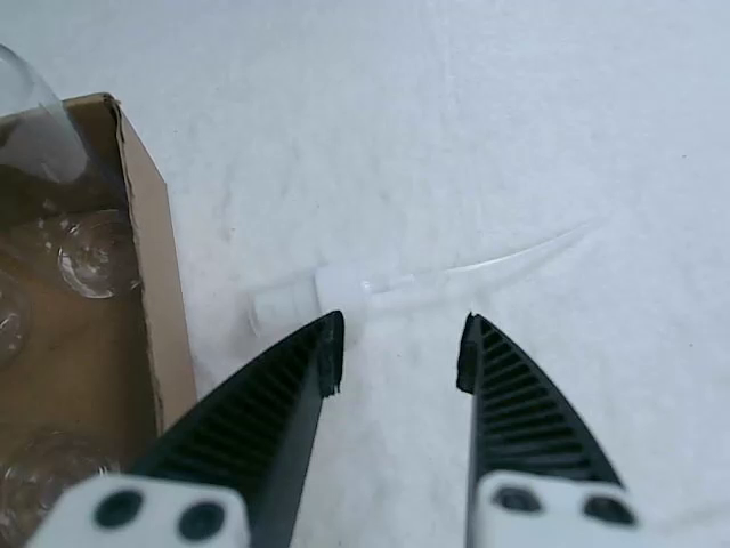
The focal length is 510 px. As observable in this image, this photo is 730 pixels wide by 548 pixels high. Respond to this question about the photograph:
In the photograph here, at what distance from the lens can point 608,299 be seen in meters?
0.21

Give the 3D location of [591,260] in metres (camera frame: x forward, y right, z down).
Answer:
(0.218, 0.091, -0.006)

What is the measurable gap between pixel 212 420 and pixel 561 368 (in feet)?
0.47

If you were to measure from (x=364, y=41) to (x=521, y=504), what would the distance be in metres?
0.26

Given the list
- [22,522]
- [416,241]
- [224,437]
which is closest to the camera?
[224,437]

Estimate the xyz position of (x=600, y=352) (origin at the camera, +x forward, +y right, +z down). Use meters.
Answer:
(0.200, 0.087, 0.030)

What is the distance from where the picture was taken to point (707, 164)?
0.796 ft

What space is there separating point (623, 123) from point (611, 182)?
0.04 m

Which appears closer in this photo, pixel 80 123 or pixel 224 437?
pixel 224 437

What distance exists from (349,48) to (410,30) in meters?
0.04

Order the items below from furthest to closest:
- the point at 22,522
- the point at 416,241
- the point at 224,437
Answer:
the point at 416,241 → the point at 22,522 → the point at 224,437

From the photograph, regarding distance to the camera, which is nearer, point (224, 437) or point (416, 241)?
point (224, 437)

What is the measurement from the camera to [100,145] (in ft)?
0.60

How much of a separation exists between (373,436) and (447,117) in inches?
6.18

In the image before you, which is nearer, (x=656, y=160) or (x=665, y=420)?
(x=665, y=420)

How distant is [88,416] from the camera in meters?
0.19

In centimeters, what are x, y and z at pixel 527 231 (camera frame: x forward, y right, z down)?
(22.5, 6.6, -1.9)

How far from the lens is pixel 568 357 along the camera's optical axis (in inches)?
7.83

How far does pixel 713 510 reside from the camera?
0.573 feet

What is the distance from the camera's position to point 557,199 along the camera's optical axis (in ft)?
0.76

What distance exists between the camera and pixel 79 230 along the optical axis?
21.2 centimetres

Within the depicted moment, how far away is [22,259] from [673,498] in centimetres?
26.0

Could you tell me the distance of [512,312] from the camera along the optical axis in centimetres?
20.7
